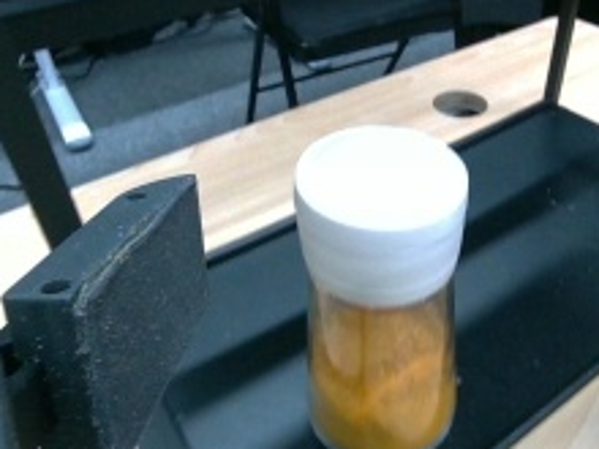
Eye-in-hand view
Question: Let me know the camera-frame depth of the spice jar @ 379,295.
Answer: It's roughly 0.190m from the lens.

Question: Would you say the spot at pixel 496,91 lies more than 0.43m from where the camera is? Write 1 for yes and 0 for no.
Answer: 1

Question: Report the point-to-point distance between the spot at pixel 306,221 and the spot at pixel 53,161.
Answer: Straight line: 0.073m.

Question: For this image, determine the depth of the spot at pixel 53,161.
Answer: Roughly 0.158m.

